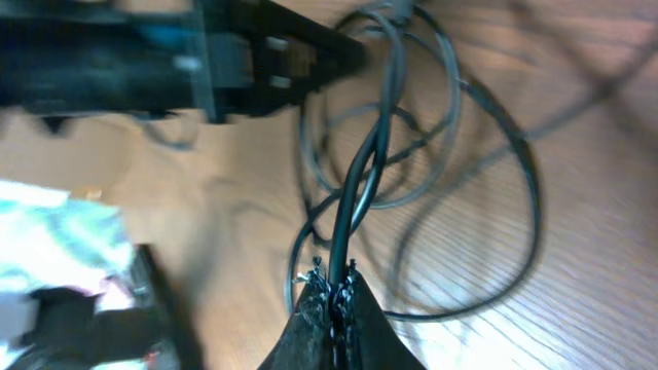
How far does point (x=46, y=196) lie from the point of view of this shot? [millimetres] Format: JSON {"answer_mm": 794}
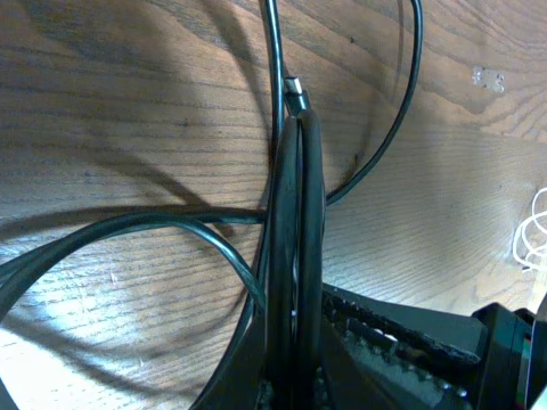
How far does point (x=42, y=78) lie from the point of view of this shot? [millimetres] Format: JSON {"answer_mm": 106}
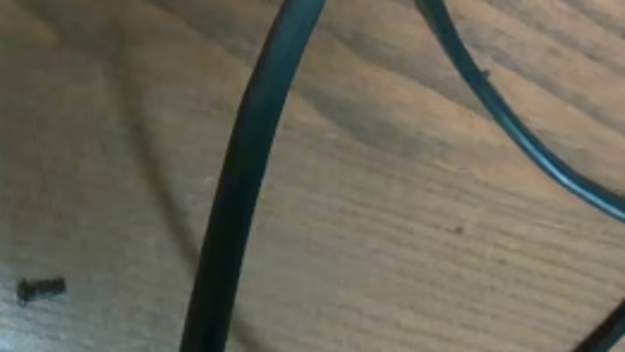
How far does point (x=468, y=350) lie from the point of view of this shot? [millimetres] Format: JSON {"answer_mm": 217}
